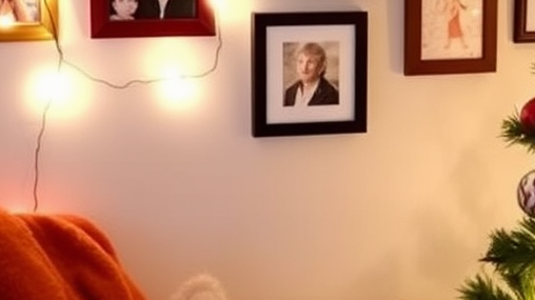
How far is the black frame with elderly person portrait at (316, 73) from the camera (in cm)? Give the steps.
Edge pixels: (307, 12), (307, 136)
Physical size: about 21.4 cm
Size in pixels = 136 - 12 = 124 px
Focal length: about 1410 px
Distance from the camera = focal length * physical size / size in pixels = 1410 * 21.4 / 124 = 243.3 cm
